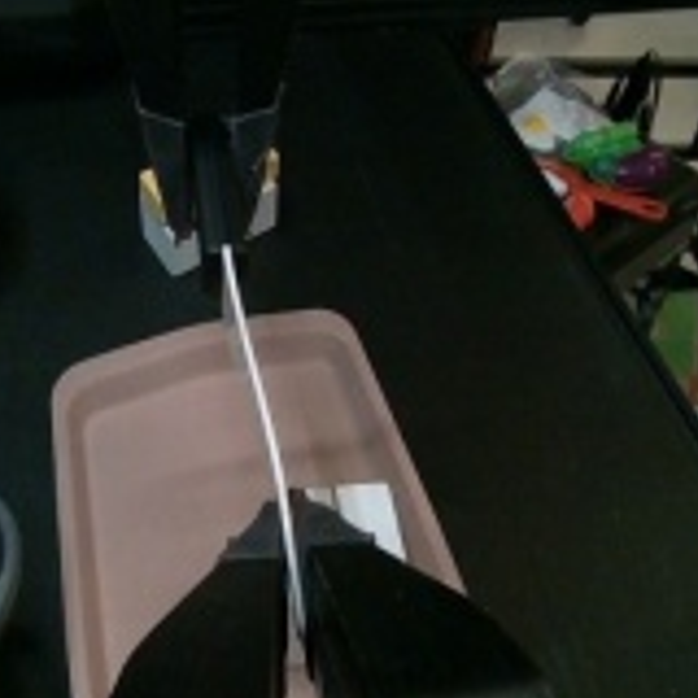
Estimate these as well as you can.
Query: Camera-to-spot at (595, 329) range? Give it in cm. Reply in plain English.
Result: The image puts the spot at (595, 329) at a depth of 39.3 centimeters.
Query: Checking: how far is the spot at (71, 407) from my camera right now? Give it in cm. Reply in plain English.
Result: In this image, the depth of the spot at (71, 407) is roughly 29.9 centimeters.
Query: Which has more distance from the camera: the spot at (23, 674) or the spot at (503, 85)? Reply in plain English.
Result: In this photo, of the spot at (503, 85) and the spot at (23, 674), the more distant one is the spot at (503, 85).
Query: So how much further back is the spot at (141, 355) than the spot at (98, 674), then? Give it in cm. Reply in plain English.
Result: From the viewpoint, the spot at (141, 355) is farther than the spot at (98, 674) by approximately 8.7 centimeters.
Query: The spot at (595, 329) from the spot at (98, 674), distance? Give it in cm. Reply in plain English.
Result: The actual distance between the spot at (595, 329) and the spot at (98, 674) is close to 29.2 centimeters.
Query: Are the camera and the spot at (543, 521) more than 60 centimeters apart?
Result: No
